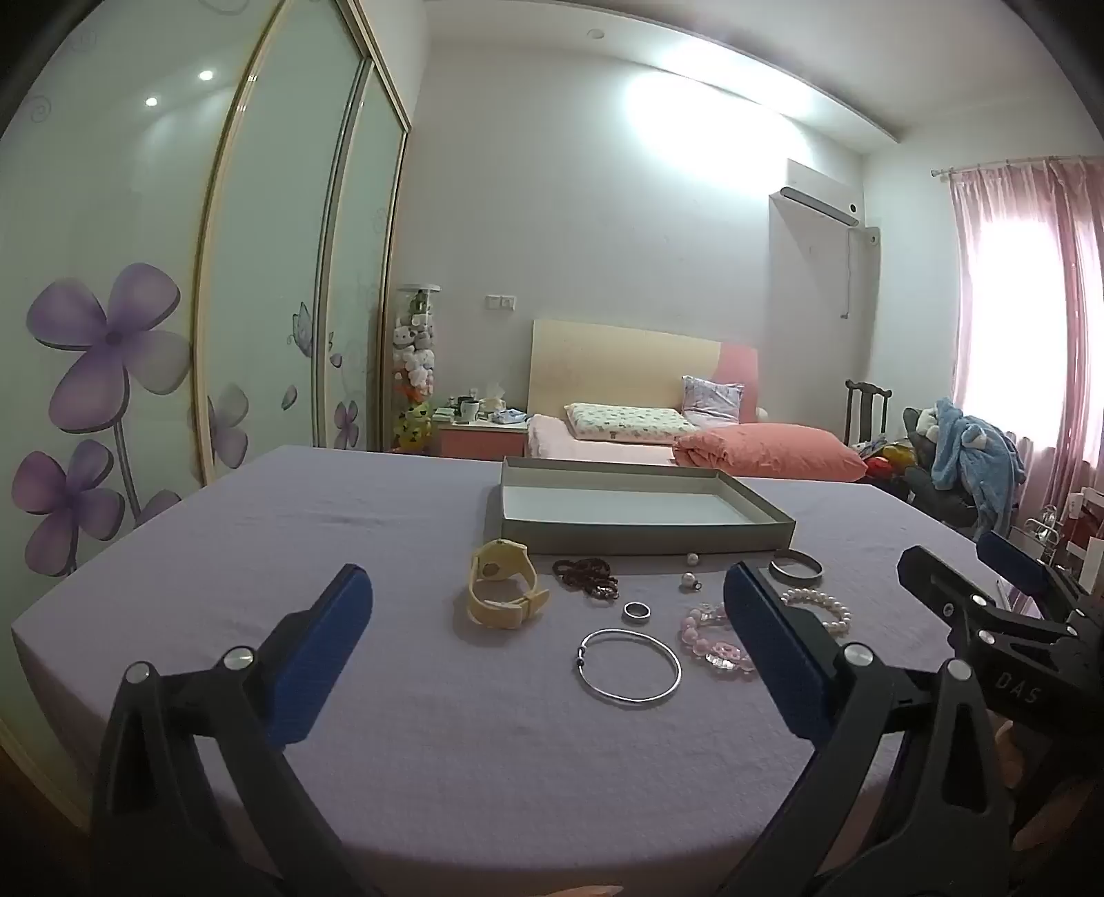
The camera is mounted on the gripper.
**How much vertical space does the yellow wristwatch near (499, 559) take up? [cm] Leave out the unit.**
3.7

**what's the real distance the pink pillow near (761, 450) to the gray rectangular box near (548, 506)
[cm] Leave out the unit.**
116.7

